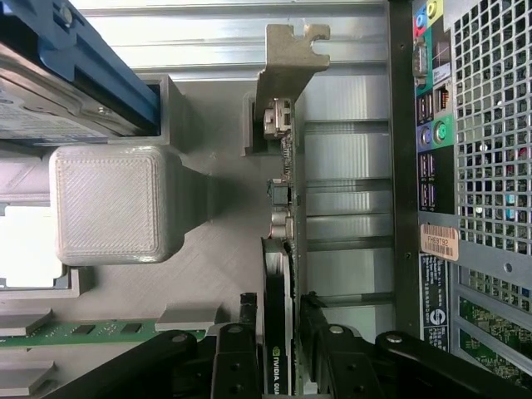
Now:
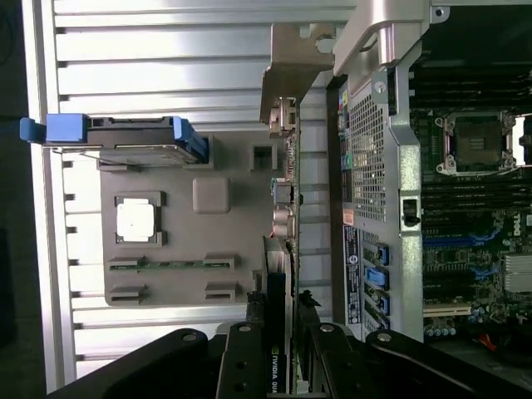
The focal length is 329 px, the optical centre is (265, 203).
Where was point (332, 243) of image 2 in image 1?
[396, 286]
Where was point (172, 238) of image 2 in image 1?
[101, 277]
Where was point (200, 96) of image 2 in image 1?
[156, 18]
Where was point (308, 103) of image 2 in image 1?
[351, 35]
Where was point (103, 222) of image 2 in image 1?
out of view
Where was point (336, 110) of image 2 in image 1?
[408, 41]
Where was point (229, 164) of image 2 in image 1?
[204, 140]
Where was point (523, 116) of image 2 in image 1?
out of view
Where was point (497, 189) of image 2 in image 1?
out of view
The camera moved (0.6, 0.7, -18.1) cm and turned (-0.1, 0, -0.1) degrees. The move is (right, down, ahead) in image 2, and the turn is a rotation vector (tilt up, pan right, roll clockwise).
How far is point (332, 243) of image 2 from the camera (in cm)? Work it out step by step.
In image 1: (396, 286)
Lens distortion: small
With the camera's turn undone = (396, 286) rotated by (0.1, 0, 0.1) degrees = (396, 286)
Shift in x = 396 - 332 = 64 px
Pixels from centre = 396 - 265 = 131 px
Depth = (focal length * move right - pixels from centre * move ahead) / shift = (329 * 0.6 - 131 * (-18.1)) / 64 = (197.4 - (-2371.1)) / 64 = 2568.5 / 64 = 40.1 cm
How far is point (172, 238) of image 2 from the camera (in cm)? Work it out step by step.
In image 1: (101, 277)
Lens distortion: small
With the camera's turn undone = (101, 277) rotated by (0.1, 0, 0.1) degrees = (101, 276)
Shift in x = 101 - 172 = -71 px
Pixels from centre = 101 - 265 = -164 px
Depth = (focal length * move right - pixels from centre * move ahead) / shift = (329 * 0.6 - (-164) * (-18.1)) / (-71) = (197.4 - 2968.4) / (-71) = -2771 / (-71) = 39.0 cm
